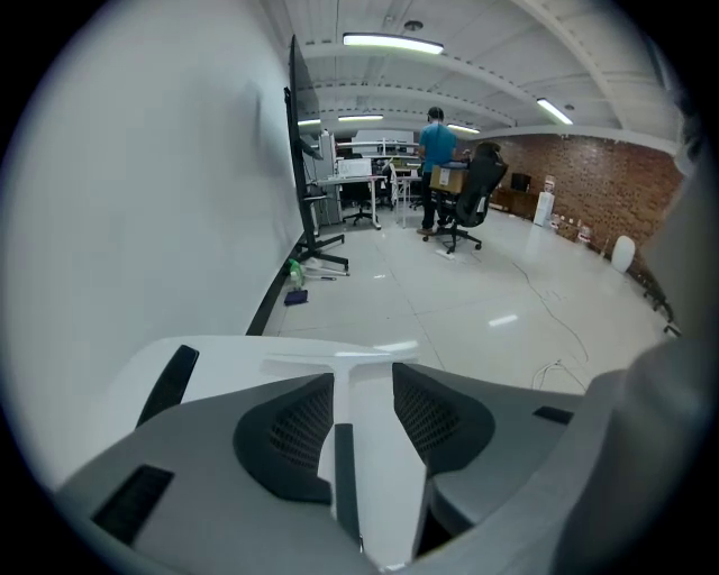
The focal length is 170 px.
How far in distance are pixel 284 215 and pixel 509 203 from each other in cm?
658.5

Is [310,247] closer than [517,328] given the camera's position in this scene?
No

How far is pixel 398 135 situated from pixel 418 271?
549.0 centimetres

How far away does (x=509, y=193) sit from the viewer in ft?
13.48

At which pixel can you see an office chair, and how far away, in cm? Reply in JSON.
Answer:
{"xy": [473, 190], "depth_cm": 131.3}

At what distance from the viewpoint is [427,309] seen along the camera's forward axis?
3.296 feet

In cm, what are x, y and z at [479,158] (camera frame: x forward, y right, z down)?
(107.0, 101.0, -109.1)

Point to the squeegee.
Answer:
[363,377]

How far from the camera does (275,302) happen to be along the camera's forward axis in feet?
3.74

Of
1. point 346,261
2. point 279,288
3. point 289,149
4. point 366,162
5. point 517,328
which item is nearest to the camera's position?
point 517,328

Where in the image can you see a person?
(437, 139)

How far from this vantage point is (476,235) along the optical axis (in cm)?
214.5

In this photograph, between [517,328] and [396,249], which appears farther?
[396,249]

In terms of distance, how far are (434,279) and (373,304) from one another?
566 mm

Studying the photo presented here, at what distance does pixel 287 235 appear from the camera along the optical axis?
157.7 centimetres

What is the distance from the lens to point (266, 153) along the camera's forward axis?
1.07 meters

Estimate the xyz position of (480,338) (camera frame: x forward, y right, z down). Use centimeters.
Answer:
(77.4, 63.5, 28.0)

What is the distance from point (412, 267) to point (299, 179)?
3.980 feet

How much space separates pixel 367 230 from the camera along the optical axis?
246.4 cm

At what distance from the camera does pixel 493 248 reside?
1.74 metres
